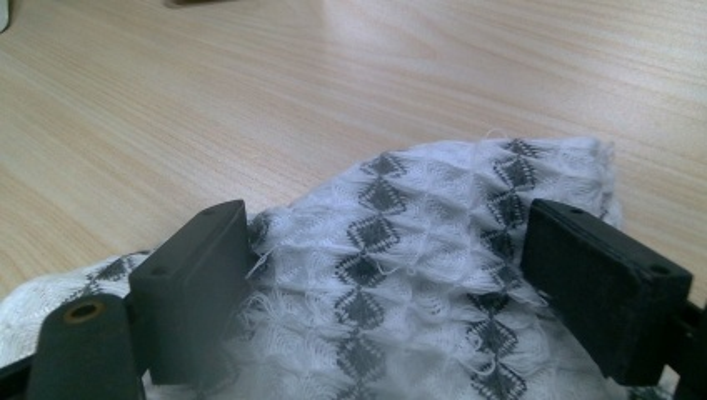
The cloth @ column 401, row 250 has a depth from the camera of three inches.
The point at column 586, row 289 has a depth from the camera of three inches.
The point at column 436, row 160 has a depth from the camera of four inches.
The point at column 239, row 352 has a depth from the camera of three inches.
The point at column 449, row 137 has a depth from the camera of five inches.
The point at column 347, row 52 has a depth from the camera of six inches.
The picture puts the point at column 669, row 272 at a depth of two inches.
